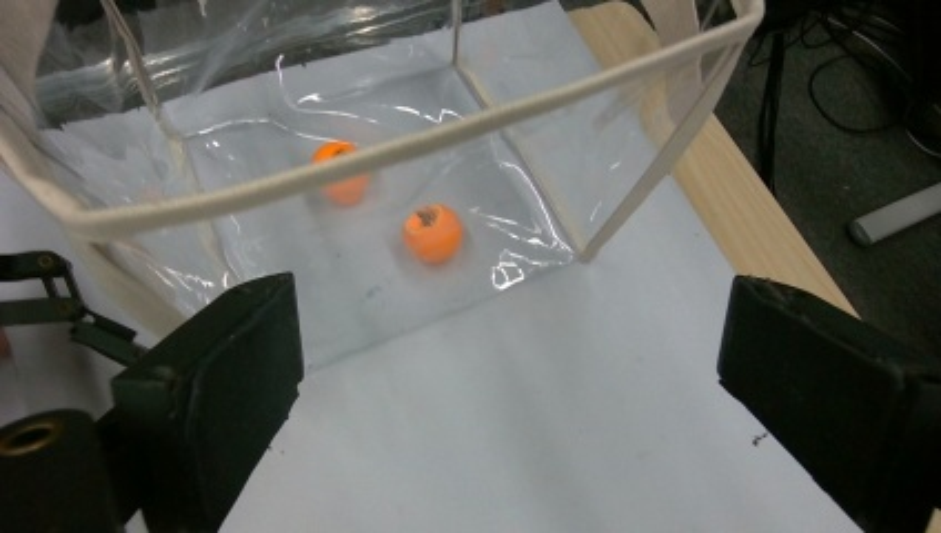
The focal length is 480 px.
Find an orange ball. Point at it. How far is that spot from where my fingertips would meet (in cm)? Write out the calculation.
Where the fingertips would meet: pixel (507, 294), depth ≈ 11.2 cm
Orange ball: pixel (433, 229), depth ≈ 35.3 cm
Ahead = object depth - fingertip depth = 35.3 - 11.2 = 24.1 cm
Right of the fingertips ≈ -3.5 cm
Down from the fingertips ≈ -3.3 cm
Straight-line distance = √(ahead² + right² + down²) = √(24.1² + (-3.5)² + (-3.3)²) = 24.6 cm
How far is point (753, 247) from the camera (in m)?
0.410
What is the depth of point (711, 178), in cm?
43.0
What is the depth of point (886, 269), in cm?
116.0
